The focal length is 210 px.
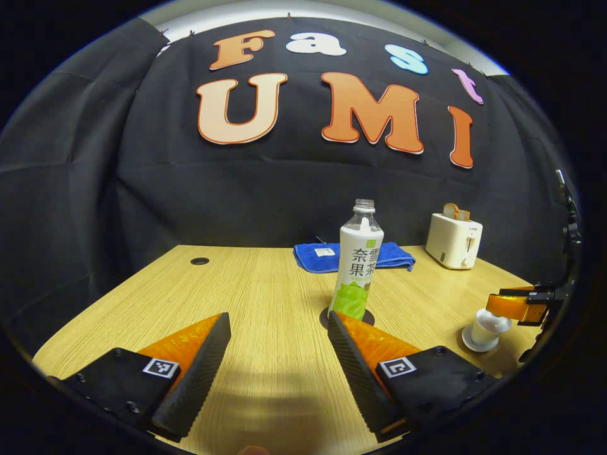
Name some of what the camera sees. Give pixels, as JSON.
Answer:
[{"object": "teacup", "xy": [485, 328]}]

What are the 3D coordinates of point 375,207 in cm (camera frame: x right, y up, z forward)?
(28.4, 8.8, 75.1)

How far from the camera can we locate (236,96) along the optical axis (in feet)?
1.836

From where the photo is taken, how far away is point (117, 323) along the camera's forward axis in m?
0.195

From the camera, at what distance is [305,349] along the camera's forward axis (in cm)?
25.0

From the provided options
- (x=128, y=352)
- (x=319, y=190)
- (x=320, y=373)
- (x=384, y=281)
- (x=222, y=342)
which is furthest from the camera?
(x=319, y=190)

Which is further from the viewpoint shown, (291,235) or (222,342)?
(291,235)

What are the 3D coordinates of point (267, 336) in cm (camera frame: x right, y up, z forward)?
(-5.1, -19.5, 27.2)

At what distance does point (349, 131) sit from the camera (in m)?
0.656

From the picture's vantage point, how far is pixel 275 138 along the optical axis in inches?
24.61

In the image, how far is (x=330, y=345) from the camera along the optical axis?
0.851 ft

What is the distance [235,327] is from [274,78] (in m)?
0.864

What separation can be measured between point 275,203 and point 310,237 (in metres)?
0.187

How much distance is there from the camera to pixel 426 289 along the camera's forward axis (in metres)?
0.451

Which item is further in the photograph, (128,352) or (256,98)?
(256,98)

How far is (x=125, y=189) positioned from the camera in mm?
567

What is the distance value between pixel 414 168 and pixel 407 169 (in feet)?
0.147

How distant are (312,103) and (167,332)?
2.751 feet
